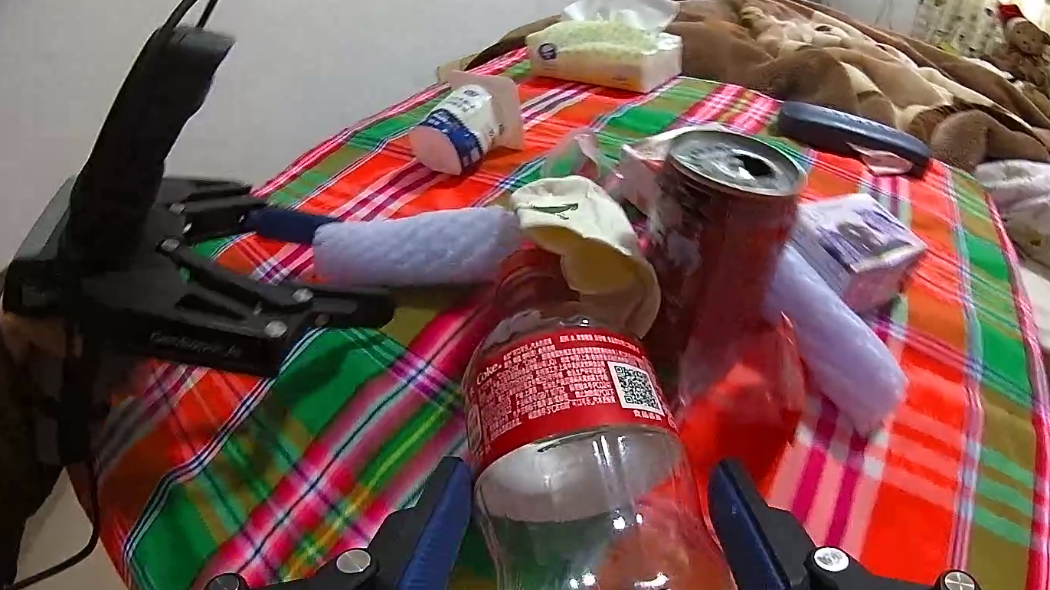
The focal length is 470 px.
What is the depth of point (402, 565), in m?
0.07
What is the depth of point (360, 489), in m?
0.16
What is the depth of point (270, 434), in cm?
17.1
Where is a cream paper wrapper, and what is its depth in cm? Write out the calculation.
Position in the image: (588, 241)
Edges: (564, 275), (629, 223)
Span in the image = sqrt((629 - 564)**2 + (275 - 223)**2) = 83 px
True span ~ 3.1 cm
Distance from the camera = focal length * true span / span in the image = 470 * 3.1 / 83 = 17.6 cm
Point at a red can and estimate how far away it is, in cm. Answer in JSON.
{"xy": [718, 249], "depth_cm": 14.1}
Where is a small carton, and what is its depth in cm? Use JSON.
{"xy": [865, 249], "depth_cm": 19.1}
